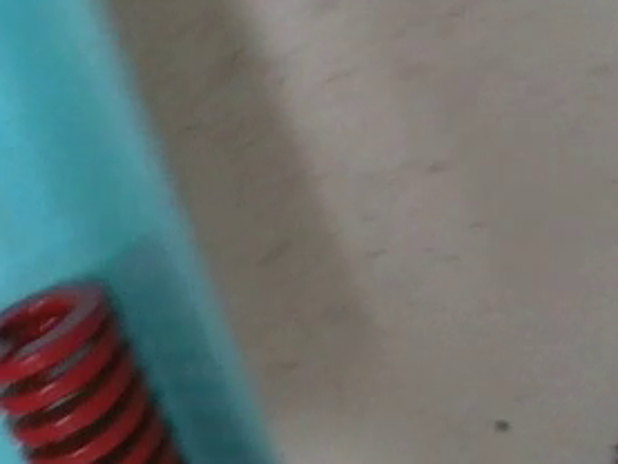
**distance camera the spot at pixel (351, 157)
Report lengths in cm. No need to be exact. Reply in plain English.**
Depth: 21 centimeters.

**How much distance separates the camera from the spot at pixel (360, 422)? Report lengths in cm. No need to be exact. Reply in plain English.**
About 22 centimeters from the camera.

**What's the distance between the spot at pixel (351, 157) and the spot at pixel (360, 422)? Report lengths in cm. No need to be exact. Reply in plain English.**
It's about 7 centimeters.

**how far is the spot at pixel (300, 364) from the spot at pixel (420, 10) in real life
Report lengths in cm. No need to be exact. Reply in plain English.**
Just about 9 centimeters.

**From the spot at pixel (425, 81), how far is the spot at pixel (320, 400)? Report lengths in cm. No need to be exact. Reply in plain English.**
It's about 8 centimeters.

